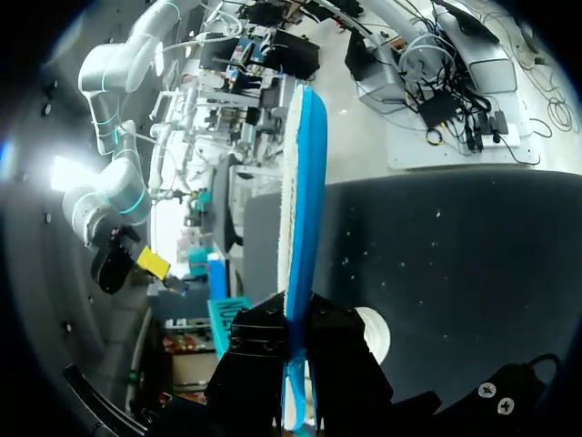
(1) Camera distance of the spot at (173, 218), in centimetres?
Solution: 468.1 centimetres
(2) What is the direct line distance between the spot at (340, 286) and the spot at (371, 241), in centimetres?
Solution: 8.5 centimetres
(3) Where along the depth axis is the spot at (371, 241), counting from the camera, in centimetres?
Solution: 21.6 centimetres
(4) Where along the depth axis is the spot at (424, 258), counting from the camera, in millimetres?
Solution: 156 millimetres
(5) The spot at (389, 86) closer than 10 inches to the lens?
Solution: no
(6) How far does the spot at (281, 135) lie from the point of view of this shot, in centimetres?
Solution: 201.5 centimetres
